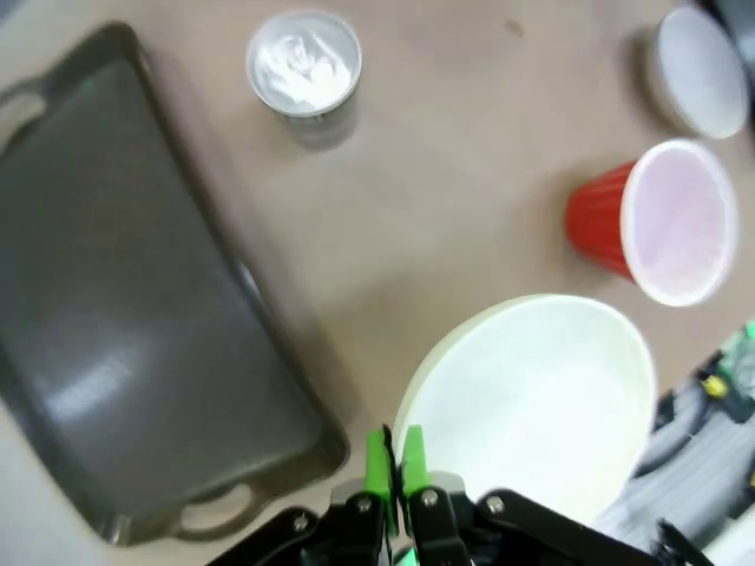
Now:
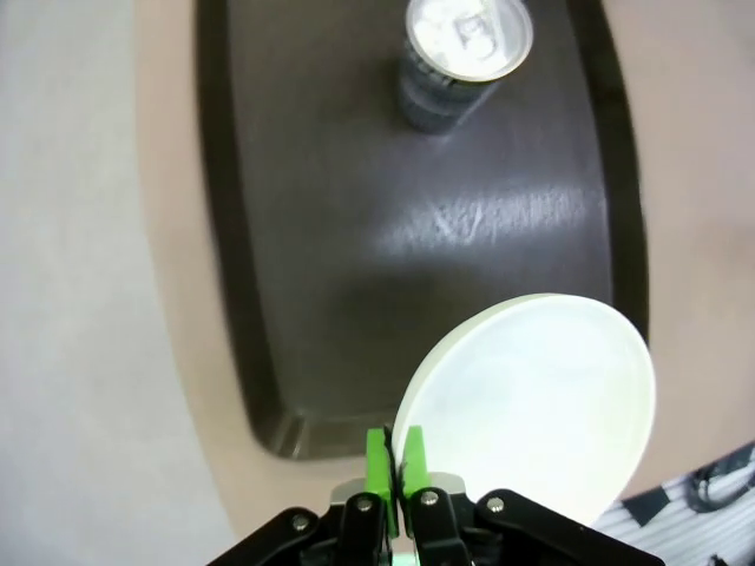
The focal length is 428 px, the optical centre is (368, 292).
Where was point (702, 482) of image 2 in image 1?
hidden
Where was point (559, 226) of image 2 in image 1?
[204, 321]
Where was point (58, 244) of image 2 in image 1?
out of view
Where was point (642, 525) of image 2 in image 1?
hidden
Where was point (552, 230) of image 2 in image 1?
[198, 328]
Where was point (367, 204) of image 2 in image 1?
[58, 364]
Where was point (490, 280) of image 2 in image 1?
[165, 391]
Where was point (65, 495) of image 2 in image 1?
out of view
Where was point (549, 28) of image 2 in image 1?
[129, 125]
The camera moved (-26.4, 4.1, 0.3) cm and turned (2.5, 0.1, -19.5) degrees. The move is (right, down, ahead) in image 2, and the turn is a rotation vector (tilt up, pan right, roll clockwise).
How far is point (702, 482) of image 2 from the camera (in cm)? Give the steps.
Same point in image 1: hidden, so can't triangulate
Estimated depth ≈ 45.2 cm
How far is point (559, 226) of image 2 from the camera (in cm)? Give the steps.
Same point in image 1: (204, 321)
Lens distortion: too large to triangulate
Estimated depth ≈ 29.3 cm
